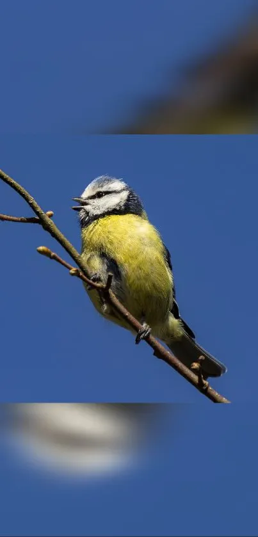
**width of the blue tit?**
4.4 cm

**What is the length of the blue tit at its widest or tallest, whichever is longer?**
11.2 cm

